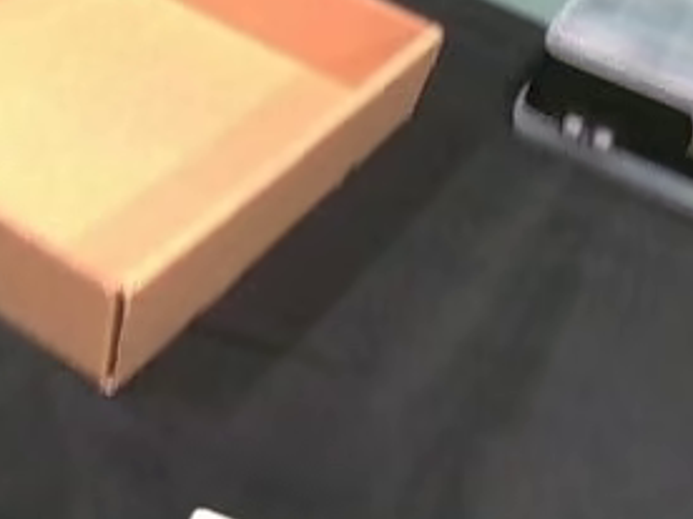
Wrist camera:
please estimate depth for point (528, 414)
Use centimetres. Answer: Roughly 31.8 centimetres.
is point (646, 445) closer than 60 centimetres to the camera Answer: yep
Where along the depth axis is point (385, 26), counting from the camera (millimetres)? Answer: It's about 405 millimetres away.
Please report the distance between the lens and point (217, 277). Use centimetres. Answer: The camera is 30.7 centimetres from point (217, 277).
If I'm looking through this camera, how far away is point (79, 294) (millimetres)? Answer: That's 258 millimetres.
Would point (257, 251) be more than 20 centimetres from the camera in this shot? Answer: yep
